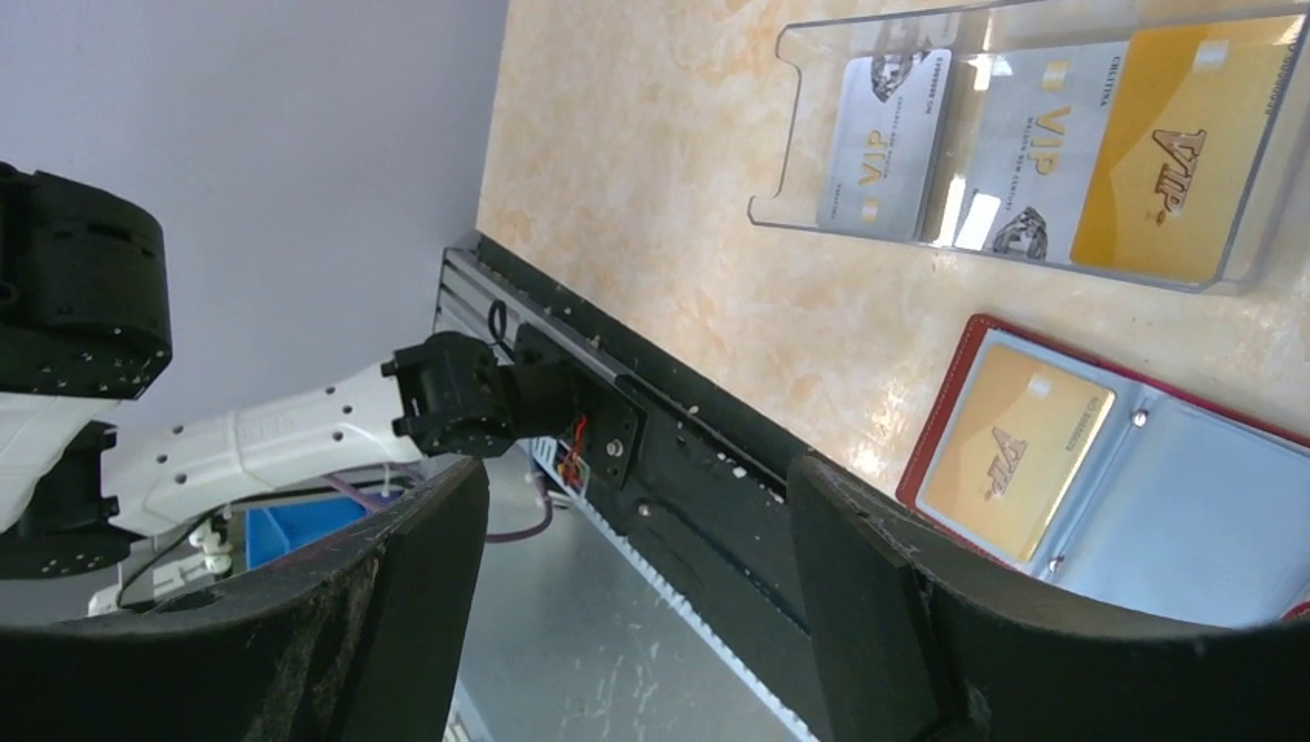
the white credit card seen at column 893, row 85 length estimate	0.087 m.
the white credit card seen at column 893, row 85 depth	0.325 m.
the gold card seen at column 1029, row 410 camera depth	0.290 m.
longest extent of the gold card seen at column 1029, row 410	0.085 m.
